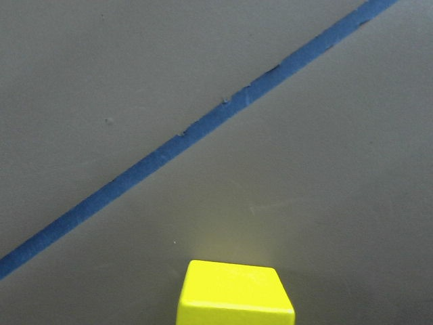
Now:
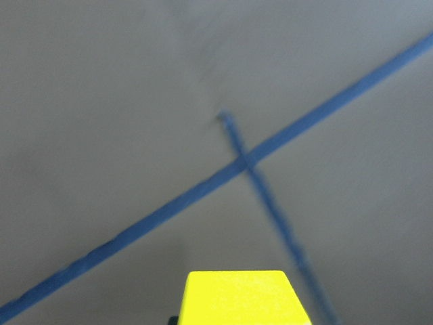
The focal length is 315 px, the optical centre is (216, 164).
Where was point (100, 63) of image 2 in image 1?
out of view
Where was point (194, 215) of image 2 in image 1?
[388, 26]
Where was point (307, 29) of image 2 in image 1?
out of view
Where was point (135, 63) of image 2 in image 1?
out of view
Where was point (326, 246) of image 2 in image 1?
out of view
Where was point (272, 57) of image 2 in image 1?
out of view
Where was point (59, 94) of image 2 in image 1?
out of view
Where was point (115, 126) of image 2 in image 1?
out of view
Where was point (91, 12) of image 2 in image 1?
out of view
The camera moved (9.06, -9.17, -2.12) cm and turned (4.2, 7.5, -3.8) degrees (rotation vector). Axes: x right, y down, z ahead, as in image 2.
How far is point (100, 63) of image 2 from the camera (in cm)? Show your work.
In image 1: out of view, so can't triangulate
Estimated depth ≈ 20.5 cm
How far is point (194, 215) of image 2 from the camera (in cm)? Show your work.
In image 1: (388, 26)
Lens distortion: small
Without the rotation = (388, 26) rotated by (-4.2, -7.5, 3.8) degrees = (341, 69)
Parallax in x = 341 - 194 = 147 px
Pixels from centre = 341 - 216 = 125 px
Depth = (focal length * move right - pixels from centre * move ahead) / parallax = (315 * 9.06 - 125 * (-2.12)) / 147 = (2853.9 - (-265)) / 147 = 3118.9 / 147 = 21.2 cm
